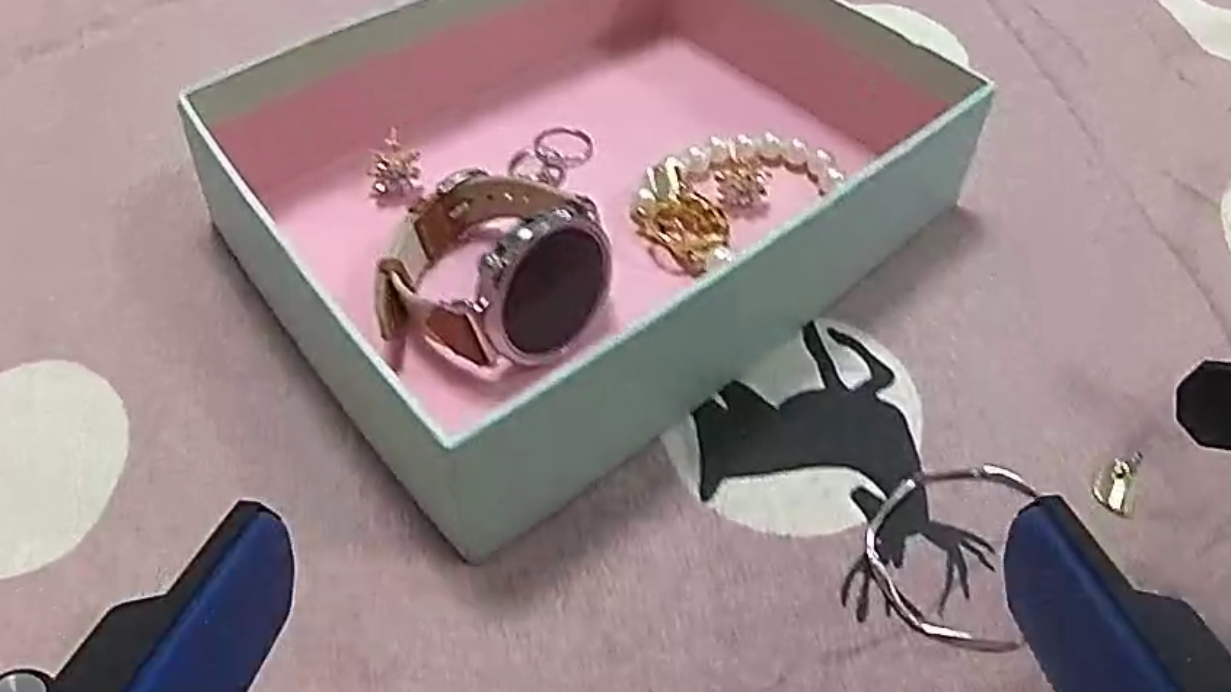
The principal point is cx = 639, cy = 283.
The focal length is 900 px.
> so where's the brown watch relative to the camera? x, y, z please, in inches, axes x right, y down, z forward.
(-1.0, 0.3, 8.6)
